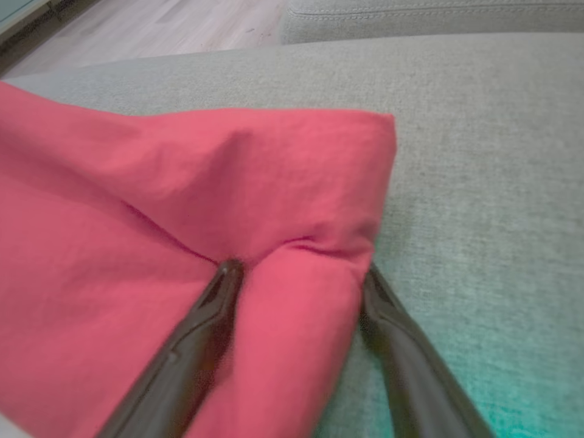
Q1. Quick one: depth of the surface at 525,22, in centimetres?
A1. It's about 29 centimetres away.

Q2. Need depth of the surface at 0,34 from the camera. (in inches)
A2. Roughly 58 inches from the viewpoint.

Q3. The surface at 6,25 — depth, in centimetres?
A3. Its depth is about 148 centimetres.

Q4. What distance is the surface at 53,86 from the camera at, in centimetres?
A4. About 29 centimetres from the camera.

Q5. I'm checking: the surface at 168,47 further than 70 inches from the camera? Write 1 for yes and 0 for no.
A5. 0

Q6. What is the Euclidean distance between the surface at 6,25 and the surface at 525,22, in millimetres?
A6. I'd say 2180 millimetres.

